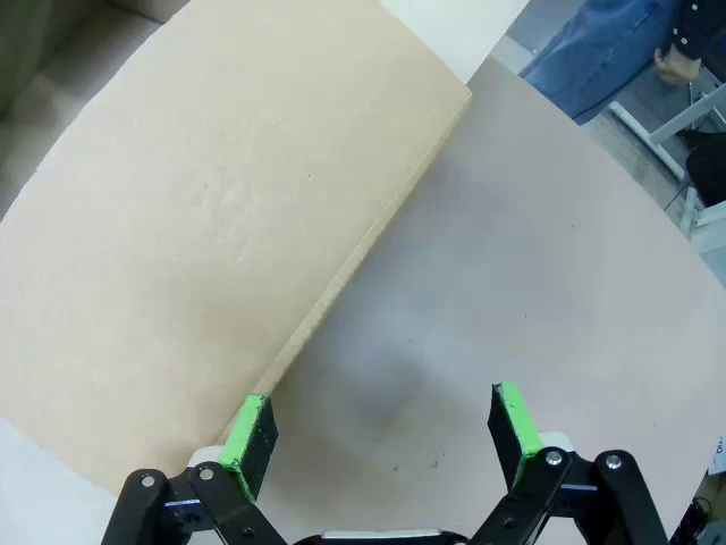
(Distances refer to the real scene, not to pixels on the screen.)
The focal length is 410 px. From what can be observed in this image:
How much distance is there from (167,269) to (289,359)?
2.23 inches

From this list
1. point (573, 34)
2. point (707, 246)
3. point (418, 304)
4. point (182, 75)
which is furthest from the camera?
point (707, 246)

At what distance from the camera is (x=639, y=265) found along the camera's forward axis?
0.302m

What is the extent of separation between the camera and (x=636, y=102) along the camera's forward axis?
1.407 metres

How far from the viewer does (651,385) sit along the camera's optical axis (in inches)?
11.29

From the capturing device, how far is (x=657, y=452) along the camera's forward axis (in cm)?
27.9

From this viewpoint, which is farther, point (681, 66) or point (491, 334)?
point (681, 66)

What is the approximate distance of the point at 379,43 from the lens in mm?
160

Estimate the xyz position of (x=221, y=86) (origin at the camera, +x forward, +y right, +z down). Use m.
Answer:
(0.136, -0.053, -0.073)

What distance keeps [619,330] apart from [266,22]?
32.5cm

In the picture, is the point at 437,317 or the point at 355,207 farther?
the point at 437,317

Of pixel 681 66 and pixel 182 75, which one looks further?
pixel 681 66

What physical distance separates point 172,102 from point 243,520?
0.136 m

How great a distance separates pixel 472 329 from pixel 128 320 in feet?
0.702

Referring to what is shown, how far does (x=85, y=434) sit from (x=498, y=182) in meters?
0.299

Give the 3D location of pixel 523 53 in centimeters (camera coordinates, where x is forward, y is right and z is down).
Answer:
(134.6, 62.3, -89.1)

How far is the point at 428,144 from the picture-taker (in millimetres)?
171

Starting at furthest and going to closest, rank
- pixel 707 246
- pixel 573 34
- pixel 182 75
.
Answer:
pixel 707 246 > pixel 573 34 > pixel 182 75

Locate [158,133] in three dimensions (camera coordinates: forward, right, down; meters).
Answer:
(0.129, -0.074, -0.054)

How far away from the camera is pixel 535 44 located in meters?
1.365

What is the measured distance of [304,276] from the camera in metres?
0.153

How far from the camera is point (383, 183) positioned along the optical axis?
0.164 m

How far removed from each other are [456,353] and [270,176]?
179mm
